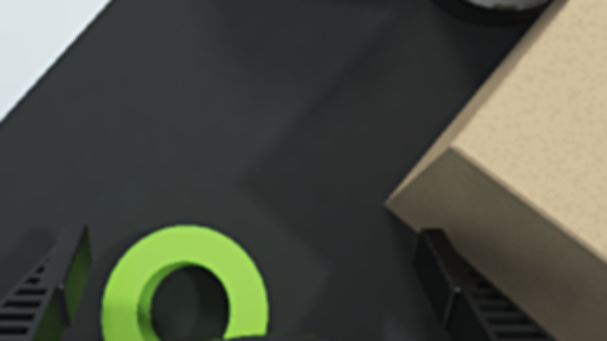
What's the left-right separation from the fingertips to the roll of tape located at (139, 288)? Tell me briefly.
Best guess: 3.8 centimeters to the left.
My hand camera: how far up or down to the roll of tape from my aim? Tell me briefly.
Around 1.7 centimeters down, I think.
